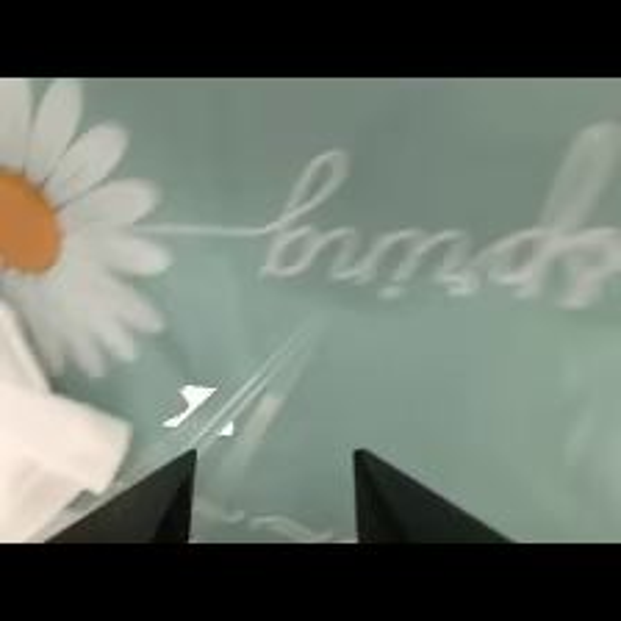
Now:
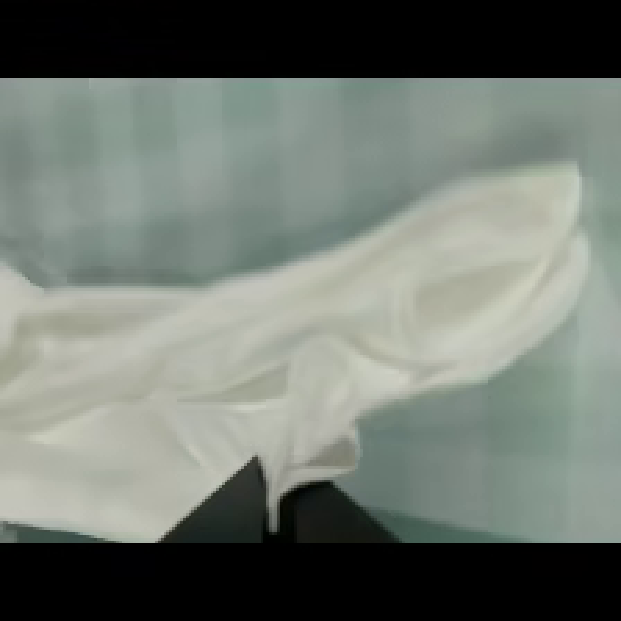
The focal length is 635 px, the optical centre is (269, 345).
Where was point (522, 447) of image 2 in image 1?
out of view
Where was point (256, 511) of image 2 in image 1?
on the gripper
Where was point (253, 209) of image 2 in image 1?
out of view
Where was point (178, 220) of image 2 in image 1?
out of view
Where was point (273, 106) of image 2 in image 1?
out of view
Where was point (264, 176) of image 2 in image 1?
out of view
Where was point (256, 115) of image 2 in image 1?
out of view
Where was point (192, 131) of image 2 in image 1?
out of view
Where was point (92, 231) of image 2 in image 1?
out of view
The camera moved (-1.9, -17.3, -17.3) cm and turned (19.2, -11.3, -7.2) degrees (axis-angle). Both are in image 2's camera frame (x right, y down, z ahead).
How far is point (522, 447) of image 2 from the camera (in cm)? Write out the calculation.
In image 1: out of view, so can't triangulate
Depth by eye ~ 31.0 cm
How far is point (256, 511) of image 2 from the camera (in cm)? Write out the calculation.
In image 1: it moves with the camera, so can't triangulate
Depth by eye ~ 14.8 cm
